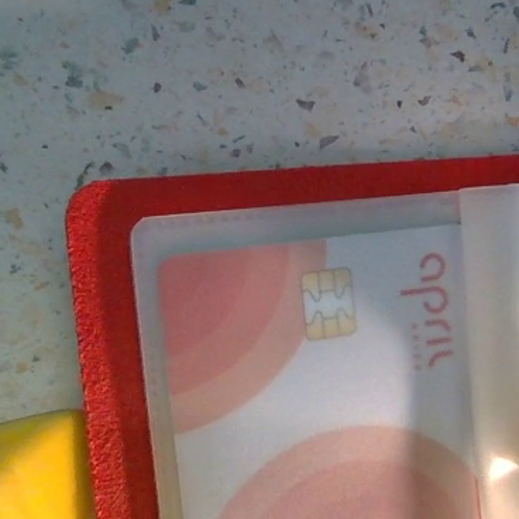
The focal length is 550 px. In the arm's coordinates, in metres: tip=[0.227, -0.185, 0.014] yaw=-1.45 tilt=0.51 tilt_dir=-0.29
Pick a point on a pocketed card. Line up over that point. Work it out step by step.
Pocketed card: pixel (315, 354)
Where the gripper would land: (312, 439)
Offset right in the picture ~ -0.001 m
Offset up in the picture ~ 0.016 m
Picture right, in the arm's axes = (cos(yaw), sin(yaw)) = (cos(-1.45), sin(-1.45)) = (0.121, -0.993)
Picture up, in the arm's axes = (-sin(yaw), cos(yaw)) = (0.993, 0.121)
Move = offset right * picture right + offset up * picture up = -0.001 * (0.121, -0.993) + 0.016 * (0.993, 0.121) = (0.016, 0.003) m
Target = tip + move = (0.227, -0.185) + (0.016, 0.003) = (0.243, -0.182) m
Distance to move = sqrt(0.016**2 + 0.003**2) = 0.016 m
Already lined up (within 0.02 m)? 0.016 < 0.02, so yes
